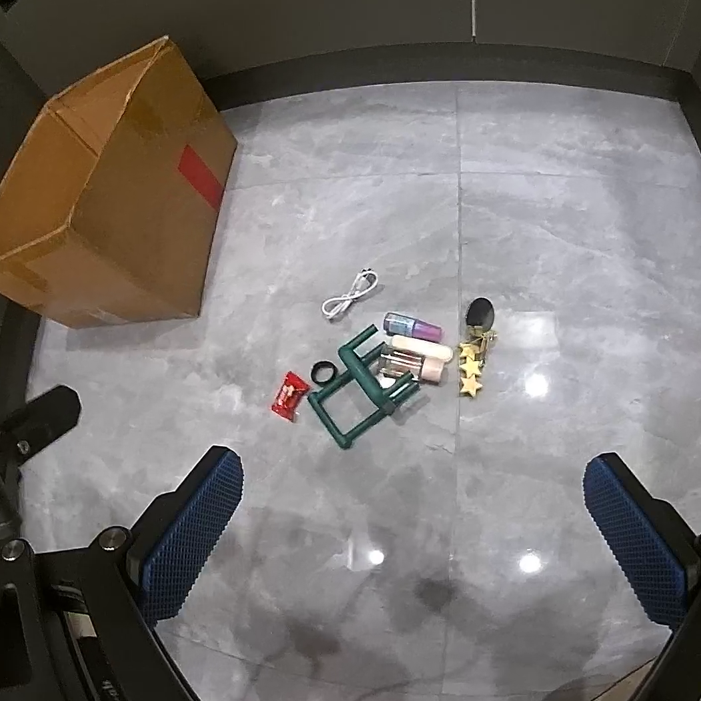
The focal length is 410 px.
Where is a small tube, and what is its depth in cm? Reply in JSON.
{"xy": [400, 342], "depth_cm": 39.7}
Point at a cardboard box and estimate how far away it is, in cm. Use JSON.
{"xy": [100, 221], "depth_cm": 28.1}
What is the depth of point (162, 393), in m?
0.349
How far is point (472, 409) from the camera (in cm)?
38.4
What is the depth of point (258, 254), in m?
0.425
